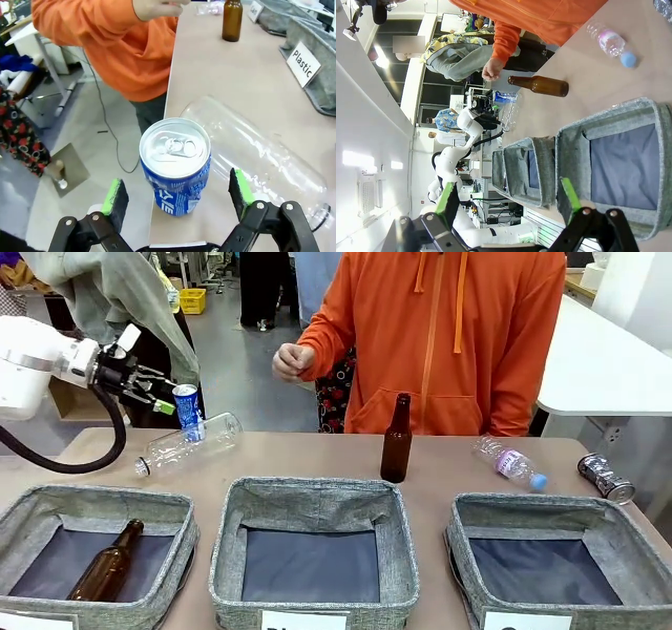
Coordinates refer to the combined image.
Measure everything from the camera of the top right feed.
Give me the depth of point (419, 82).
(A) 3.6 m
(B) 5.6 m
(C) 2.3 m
B
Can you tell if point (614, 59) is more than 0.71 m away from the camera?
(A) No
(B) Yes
A
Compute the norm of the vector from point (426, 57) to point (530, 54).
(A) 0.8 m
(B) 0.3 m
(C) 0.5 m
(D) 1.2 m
A
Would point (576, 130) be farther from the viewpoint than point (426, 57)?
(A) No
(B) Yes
A
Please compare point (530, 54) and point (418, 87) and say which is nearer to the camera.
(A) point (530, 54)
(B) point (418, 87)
A
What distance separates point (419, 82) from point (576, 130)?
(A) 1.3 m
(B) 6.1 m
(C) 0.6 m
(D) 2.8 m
B
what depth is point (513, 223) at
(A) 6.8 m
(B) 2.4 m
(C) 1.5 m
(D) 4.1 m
B
